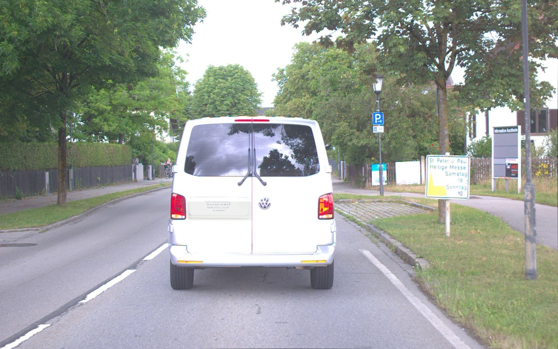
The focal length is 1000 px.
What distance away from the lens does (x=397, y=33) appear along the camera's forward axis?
59.4ft

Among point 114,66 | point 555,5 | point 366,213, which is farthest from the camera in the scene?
point 114,66

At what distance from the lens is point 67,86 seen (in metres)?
36.3

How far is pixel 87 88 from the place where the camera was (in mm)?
30293

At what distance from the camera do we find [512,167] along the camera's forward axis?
34.0 m

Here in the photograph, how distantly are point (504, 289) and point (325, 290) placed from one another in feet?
6.41

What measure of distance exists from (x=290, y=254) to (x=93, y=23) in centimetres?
1333

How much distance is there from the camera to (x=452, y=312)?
9785 mm

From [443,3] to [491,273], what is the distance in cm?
975

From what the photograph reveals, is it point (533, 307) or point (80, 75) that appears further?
point (80, 75)

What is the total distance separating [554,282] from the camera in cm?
1158

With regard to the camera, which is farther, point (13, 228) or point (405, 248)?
point (13, 228)

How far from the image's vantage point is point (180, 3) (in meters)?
23.1

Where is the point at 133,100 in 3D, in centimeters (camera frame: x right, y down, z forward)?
(-883, -433, 6128)

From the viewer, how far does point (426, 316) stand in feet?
31.5

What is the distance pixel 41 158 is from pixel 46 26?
2111 centimetres

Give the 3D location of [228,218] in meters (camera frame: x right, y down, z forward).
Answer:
(-0.50, 0.49, 10.29)

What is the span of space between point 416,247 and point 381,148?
2543 cm

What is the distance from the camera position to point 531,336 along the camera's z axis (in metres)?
8.04

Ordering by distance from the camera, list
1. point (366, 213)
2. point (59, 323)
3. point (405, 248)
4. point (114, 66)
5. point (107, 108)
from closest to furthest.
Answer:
point (59, 323) < point (405, 248) < point (366, 213) < point (114, 66) < point (107, 108)

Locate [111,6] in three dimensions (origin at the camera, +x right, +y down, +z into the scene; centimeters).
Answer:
(-413, -407, 2479)

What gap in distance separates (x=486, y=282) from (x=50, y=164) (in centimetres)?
3254
